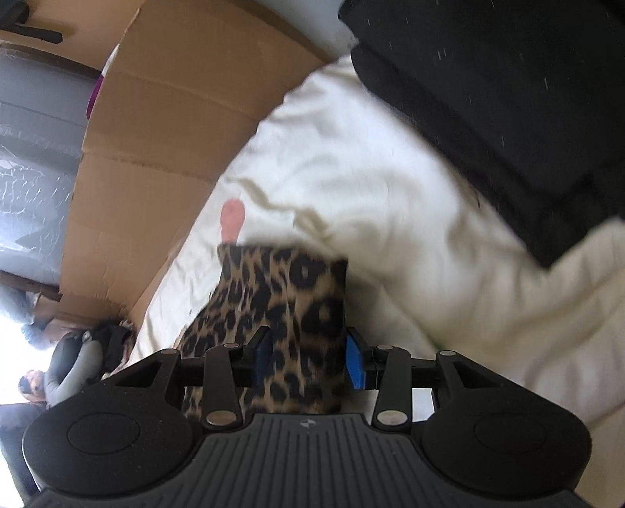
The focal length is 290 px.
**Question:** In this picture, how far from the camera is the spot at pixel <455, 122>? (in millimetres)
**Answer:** 128 millimetres

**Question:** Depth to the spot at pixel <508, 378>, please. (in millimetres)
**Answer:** 100 millimetres

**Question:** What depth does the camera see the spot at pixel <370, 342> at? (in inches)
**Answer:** 6.2 inches

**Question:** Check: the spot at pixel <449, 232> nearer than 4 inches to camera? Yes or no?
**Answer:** no

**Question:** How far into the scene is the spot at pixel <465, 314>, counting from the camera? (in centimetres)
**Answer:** 12.4 centimetres

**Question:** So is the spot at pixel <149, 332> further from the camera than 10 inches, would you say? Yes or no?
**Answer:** yes

